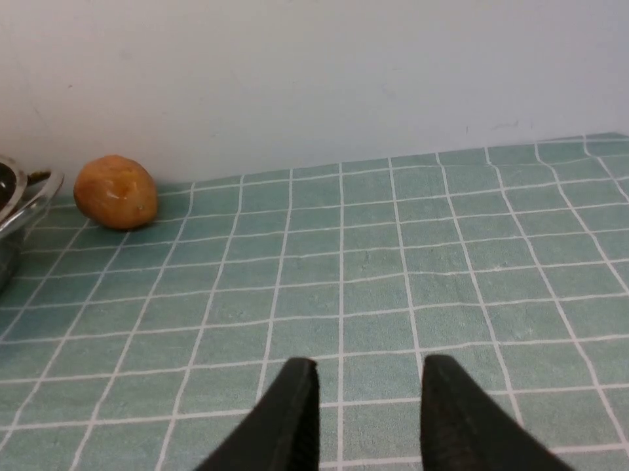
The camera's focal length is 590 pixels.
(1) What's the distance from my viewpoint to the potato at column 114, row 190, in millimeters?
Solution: 497 millimeters
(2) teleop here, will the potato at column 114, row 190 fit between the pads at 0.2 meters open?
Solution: yes
